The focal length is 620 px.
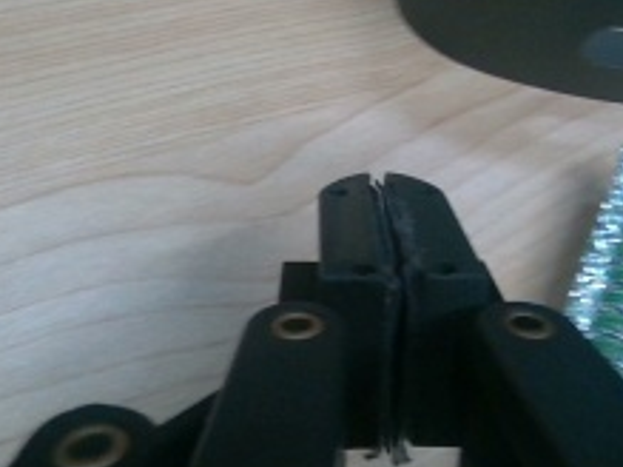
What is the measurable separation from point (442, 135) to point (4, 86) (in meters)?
0.111

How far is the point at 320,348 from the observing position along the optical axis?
0.231 feet

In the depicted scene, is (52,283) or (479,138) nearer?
(52,283)

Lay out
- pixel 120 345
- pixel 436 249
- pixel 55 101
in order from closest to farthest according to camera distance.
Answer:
1. pixel 436 249
2. pixel 120 345
3. pixel 55 101

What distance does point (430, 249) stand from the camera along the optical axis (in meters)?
0.085

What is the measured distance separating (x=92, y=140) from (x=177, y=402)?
0.066m

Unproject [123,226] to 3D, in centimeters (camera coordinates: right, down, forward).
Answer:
(-4.2, -0.2, 14.0)

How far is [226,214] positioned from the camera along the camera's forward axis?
0.475 ft

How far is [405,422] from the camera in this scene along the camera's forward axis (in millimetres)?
85

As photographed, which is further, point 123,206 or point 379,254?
point 123,206

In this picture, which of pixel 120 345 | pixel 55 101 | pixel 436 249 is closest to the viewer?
pixel 436 249

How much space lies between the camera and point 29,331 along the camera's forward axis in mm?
128

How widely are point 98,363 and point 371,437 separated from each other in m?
0.068

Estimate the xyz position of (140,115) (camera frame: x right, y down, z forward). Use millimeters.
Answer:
(-42, -29, 153)

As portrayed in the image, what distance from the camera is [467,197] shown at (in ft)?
0.505

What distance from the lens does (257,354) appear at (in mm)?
69

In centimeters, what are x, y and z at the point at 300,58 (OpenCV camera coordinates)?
(-0.3, -4.8, 16.6)

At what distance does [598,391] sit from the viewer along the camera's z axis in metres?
0.062

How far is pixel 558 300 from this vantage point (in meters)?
0.146

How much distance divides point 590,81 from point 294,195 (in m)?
0.088

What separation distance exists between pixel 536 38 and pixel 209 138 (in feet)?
0.287
